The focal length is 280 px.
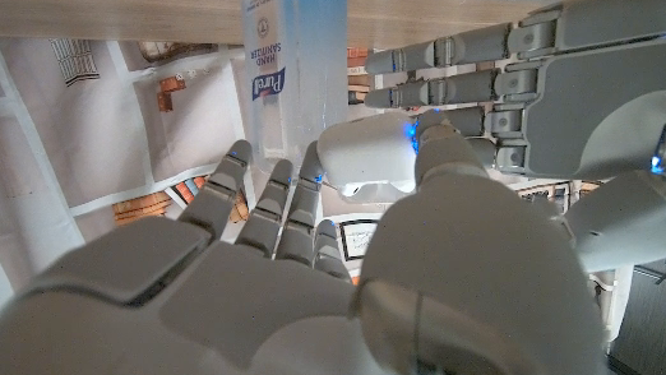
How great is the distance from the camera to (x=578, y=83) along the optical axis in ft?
0.499

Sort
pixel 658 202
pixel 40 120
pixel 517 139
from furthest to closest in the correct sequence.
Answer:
1. pixel 40 120
2. pixel 517 139
3. pixel 658 202

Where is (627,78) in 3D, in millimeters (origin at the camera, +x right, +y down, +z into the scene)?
(139, -48, 142)

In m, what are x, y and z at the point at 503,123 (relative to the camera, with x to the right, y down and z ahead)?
(0.104, -0.036, 0.179)

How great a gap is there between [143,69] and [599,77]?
64.4cm

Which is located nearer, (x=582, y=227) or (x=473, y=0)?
(x=582, y=227)

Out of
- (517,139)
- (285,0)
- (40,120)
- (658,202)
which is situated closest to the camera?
(658,202)

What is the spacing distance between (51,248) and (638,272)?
8.187ft

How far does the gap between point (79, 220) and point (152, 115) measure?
0.251 meters

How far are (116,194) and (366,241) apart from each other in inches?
22.15

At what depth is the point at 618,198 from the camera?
14.7 cm

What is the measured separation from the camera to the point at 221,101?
0.564 metres

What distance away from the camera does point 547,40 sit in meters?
0.157

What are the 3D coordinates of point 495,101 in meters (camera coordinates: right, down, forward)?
(0.102, -0.050, 0.185)

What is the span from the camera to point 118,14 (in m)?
0.382

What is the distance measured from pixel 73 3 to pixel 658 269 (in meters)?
2.418

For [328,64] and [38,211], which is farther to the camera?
[38,211]

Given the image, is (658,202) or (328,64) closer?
(658,202)

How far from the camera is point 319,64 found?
0.779 ft

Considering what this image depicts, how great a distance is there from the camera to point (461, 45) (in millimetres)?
184

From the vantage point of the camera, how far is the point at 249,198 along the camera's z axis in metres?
0.610

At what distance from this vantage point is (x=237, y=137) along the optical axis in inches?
23.63

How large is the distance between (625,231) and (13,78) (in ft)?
2.581
